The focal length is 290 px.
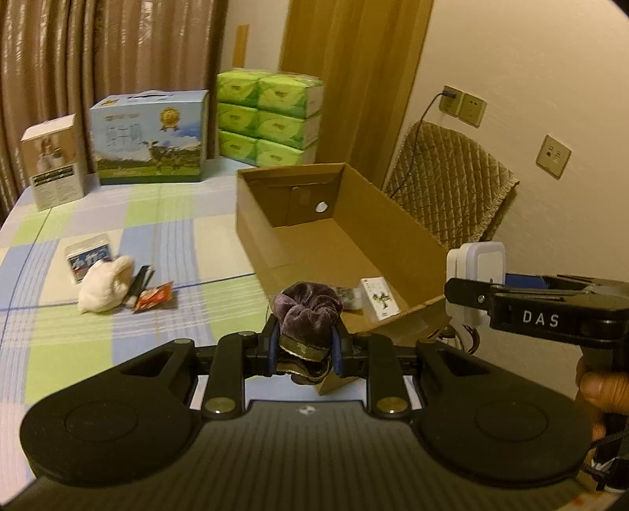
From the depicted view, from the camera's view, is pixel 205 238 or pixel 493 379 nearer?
pixel 493 379

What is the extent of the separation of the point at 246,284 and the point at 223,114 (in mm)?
506

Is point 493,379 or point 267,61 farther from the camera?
point 267,61

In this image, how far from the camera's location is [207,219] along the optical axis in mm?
560

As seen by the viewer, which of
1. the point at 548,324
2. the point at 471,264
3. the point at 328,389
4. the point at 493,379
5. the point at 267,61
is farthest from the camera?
the point at 267,61

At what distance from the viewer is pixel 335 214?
2.027ft

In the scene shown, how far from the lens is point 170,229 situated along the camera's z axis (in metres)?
0.519

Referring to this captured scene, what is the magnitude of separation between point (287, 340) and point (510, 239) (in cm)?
83.2

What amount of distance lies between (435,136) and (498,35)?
41.2cm

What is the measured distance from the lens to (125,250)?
45.5cm

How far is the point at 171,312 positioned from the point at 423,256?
0.379m

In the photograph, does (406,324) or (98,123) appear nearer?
(406,324)

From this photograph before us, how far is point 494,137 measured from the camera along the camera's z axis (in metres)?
0.681

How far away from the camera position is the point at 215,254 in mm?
490

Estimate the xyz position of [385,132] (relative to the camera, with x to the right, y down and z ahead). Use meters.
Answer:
(0.287, -0.430, 0.988)

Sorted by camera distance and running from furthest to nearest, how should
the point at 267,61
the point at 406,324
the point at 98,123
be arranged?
the point at 267,61
the point at 98,123
the point at 406,324

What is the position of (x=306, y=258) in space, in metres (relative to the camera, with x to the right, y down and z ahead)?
(-0.001, 0.014, 0.520)

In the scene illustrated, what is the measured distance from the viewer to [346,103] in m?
0.838

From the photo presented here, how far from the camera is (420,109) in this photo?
2.955 feet

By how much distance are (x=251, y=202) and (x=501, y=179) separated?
65.0 cm

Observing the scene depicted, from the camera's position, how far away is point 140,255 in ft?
1.489

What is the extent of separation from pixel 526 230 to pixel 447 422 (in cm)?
84.3

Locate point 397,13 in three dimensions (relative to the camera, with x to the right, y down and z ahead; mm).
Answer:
(287, -754, 679)
